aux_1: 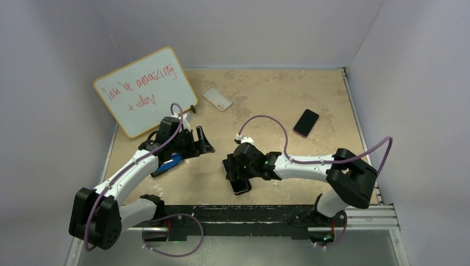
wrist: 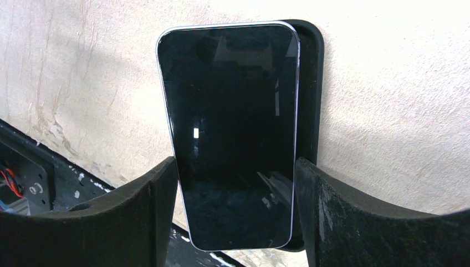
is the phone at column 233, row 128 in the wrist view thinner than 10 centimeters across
Yes.

